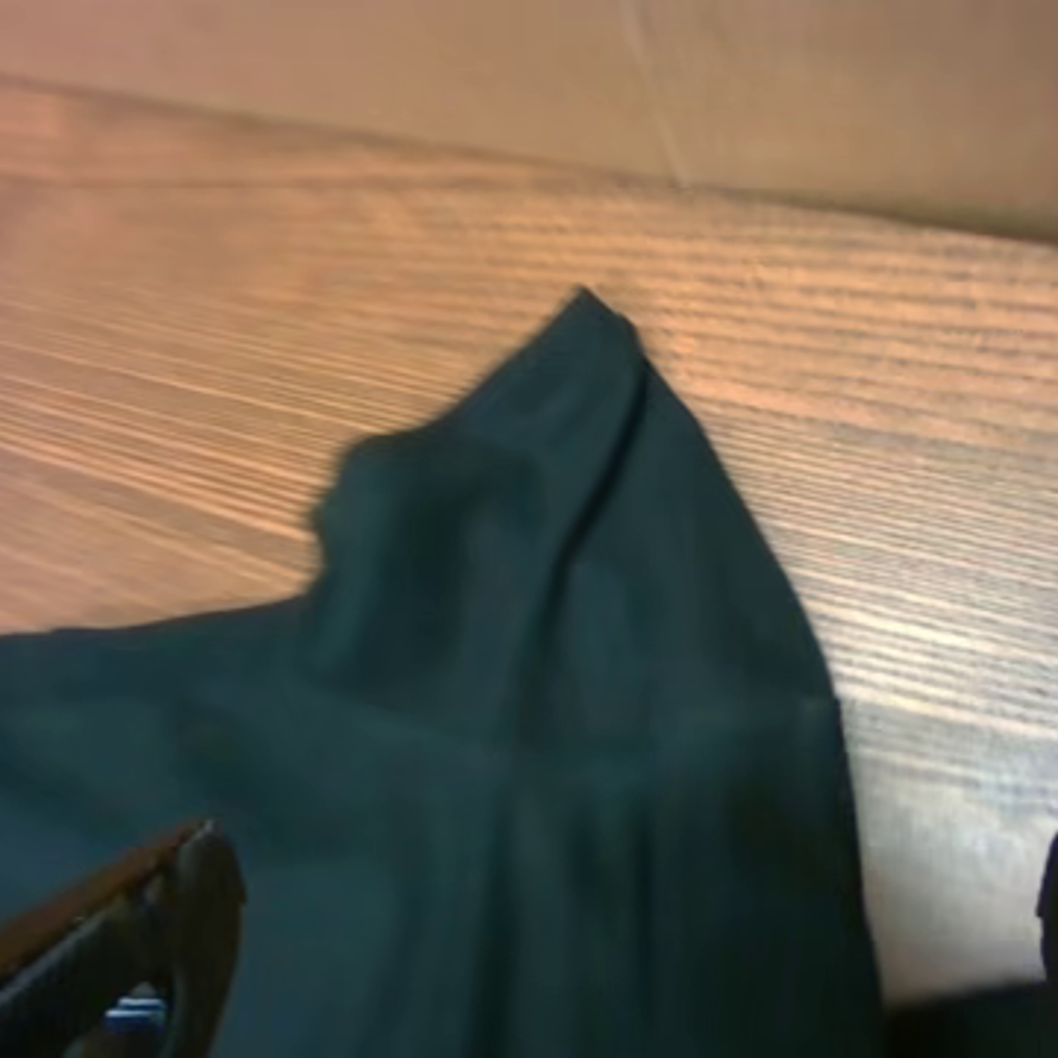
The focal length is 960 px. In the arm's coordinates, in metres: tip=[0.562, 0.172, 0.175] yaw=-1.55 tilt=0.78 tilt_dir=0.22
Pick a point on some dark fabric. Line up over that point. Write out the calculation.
Dark fabric: at (506, 739)
Spot straight below the gripper: (760, 861)
Offset right in the picture ~ -0.074 m
Offset up in the picture ~ 0.034 m
Picture right, in the arm's axes = (cos(yaw), sin(yaw)) = (cos(-1.55), sin(-1.55)) = (0.021, -1.000)
Picture up, in the arm's axes = (-sin(yaw), cos(yaw)) = (1.000, 0.021)
Move = offset right * picture right + offset up * picture up = -0.074 * (0.021, -1.000) + 0.034 * (1.000, 0.021) = (0.032, 0.075) m
New position = tip + move = (0.562, 0.172) + (0.032, 0.075) = (0.594, 0.247) m
Length of the move = sqrt(0.032**2 + 0.075**2) = 0.082 m
Already lined up (within 0.02 m)? 0.082 >= 0.02, so no
